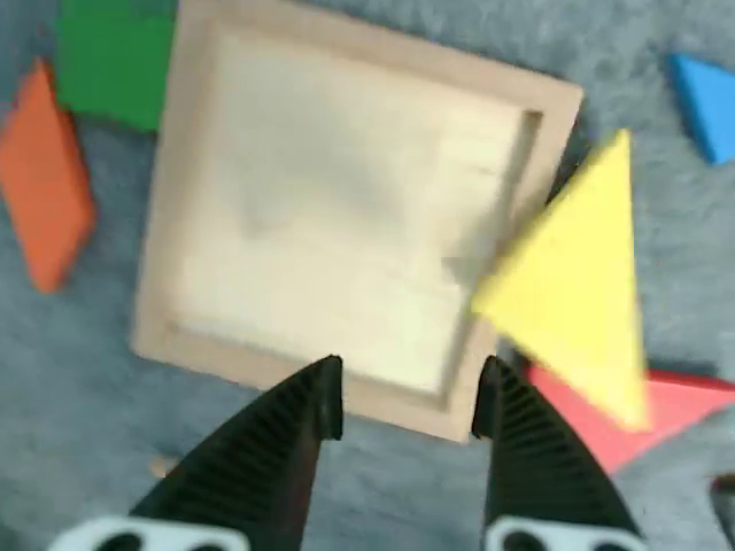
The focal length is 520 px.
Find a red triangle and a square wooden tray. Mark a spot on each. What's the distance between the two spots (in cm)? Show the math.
Red triangle: pixel (678, 406), depth ≈ 16.9 cm
Square wooden tray: pixel (346, 219), depth ≈ 17.2 cm
Gap in the image plane ≈ 12.4 cm
Depth gap = 17.2 - 16.9 = 0.3 cm
Distance = √(gap in the image plane² + depth gap²) = √(12.4² + 0.3²) = 12.4 cm
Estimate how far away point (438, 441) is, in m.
0.189
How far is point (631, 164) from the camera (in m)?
0.162
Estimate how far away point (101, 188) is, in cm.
17.8
